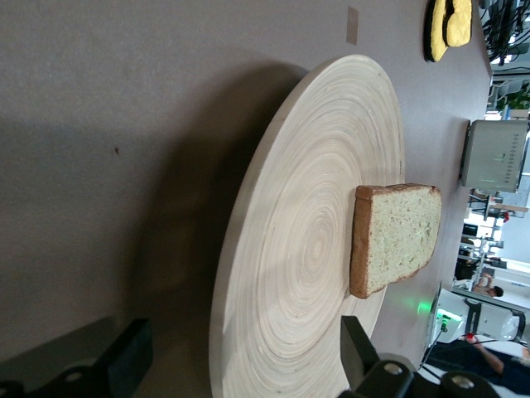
1. Would you say the bread at pixel x=396, y=217 is left or right of the gripper?
right
2. distance from camera to the bread at pixel x=396, y=217? A rough figure will do.
33 centimeters
3. Horizontal alignment with the round light-wood plate at pixel x=332, y=141 requires moving which way, left or right?
right
4. If the end effector travels 20 centimeters straight along where it's pointed, does it stop short of the round light-wood plate at pixel x=332, y=141?
no
